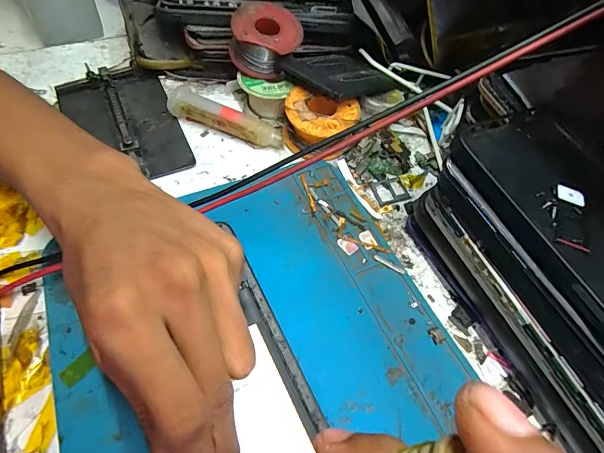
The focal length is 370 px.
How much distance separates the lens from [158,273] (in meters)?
0.128

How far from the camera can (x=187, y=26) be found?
285mm

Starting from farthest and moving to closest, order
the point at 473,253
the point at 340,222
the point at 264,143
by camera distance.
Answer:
the point at 264,143 > the point at 340,222 > the point at 473,253

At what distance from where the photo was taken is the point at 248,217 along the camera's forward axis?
246 mm

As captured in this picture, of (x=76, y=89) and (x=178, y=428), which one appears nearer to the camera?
(x=178, y=428)

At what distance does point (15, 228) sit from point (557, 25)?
308 millimetres

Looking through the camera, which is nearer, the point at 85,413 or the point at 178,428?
the point at 178,428

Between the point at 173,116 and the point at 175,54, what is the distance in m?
0.061

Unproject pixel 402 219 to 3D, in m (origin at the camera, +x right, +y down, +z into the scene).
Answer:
(0.069, -0.005, 0.260)

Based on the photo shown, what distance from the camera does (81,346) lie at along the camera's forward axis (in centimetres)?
18.9

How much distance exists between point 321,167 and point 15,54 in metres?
0.289

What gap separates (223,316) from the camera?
145 millimetres

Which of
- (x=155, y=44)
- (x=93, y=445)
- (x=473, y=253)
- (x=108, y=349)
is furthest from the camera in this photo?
(x=155, y=44)

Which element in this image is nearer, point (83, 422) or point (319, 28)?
point (83, 422)

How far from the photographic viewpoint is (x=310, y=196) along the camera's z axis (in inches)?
10.09

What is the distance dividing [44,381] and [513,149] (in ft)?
0.875

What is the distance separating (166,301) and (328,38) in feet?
0.869

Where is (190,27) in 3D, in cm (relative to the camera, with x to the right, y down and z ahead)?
(-8.8, -15.8, 28.6)

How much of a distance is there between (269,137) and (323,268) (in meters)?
0.106

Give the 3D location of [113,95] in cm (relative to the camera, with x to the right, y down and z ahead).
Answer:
(-15.0, -10.4, 28.6)

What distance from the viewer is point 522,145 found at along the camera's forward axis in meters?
0.206

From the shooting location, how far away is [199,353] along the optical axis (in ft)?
0.441

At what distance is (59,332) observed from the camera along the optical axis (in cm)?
19.1
